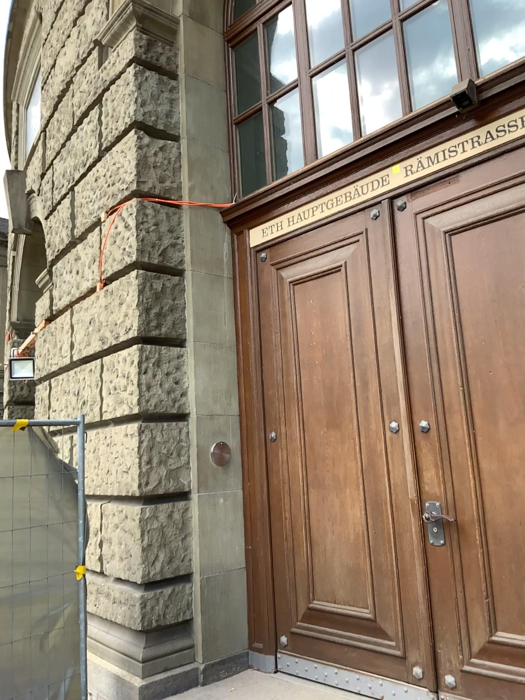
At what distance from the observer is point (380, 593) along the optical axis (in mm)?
3246

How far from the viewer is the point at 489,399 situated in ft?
9.60

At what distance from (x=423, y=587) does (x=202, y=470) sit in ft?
5.14

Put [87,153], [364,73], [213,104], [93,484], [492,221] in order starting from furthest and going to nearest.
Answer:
[87,153] > [213,104] > [93,484] > [364,73] > [492,221]

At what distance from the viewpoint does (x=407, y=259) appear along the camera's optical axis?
332cm

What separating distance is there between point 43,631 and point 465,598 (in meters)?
2.42

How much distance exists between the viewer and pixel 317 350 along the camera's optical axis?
372 cm

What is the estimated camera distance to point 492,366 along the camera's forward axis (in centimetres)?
293

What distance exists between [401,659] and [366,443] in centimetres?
115

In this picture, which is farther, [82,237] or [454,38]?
[82,237]

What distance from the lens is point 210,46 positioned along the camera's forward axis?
4.55 m

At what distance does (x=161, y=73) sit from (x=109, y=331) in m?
1.89

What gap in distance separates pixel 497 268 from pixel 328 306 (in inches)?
43.0

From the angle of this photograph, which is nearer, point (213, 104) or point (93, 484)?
point (93, 484)

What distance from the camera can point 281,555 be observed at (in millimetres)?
3766

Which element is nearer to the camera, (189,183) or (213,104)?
(189,183)

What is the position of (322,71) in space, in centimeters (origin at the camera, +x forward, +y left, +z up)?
(395, -40, 187)

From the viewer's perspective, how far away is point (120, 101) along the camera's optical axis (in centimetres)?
441

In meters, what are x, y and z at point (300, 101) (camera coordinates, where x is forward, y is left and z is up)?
(4.05, -0.26, 1.71)

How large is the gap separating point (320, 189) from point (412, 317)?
1104mm

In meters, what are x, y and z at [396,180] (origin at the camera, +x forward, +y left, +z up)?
(3.39, -0.77, 0.97)

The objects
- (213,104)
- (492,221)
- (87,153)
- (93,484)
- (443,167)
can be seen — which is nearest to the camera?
(492,221)

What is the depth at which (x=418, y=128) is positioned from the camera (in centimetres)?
325
